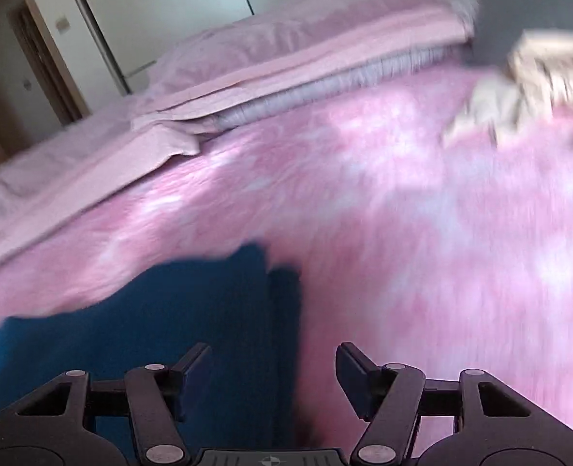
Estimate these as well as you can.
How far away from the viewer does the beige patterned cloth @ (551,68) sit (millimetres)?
337
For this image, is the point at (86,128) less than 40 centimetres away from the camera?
no
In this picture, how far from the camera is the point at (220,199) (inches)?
18.6
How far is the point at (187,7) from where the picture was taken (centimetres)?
175.8
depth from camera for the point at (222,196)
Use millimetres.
480
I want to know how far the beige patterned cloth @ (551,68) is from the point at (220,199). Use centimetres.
48.3
